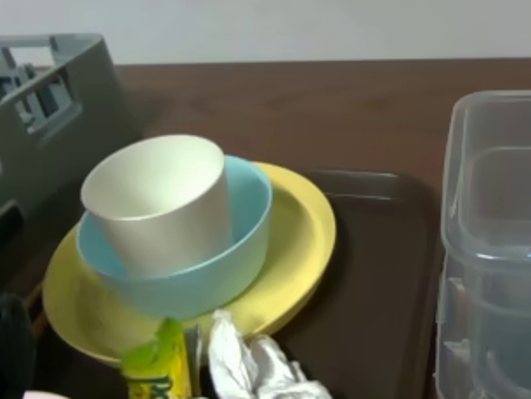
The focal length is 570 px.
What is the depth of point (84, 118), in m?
0.48
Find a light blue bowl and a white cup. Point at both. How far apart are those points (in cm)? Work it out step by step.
Light blue bowl: pixel (190, 292), depth ~ 30.4 cm
White cup: pixel (155, 195), depth ~ 32.1 cm
Gap across the image ~ 5.6 cm
Depth gap = 32.1 - 30.4 = 1.7 cm
Straight-line distance = sqrt(gap across the image**2 + depth gap**2) = sqrt(5.6**2 + 1.7**2) = 5.9 cm
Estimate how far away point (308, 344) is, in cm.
30.0
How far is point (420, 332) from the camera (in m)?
0.30
